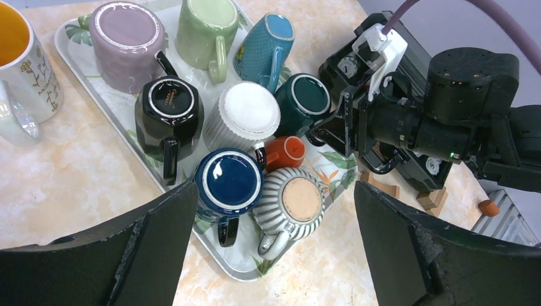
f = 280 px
**Question:** After mirroring the image left-to-right, would the lilac mug sit to the left or right of the handle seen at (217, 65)? Format: JSON
**Answer:** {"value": "right"}

**Question:** Looking at this photo, which side of the lilac mug holds the handle, right or left? Format: JSON
**Answer:** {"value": "right"}

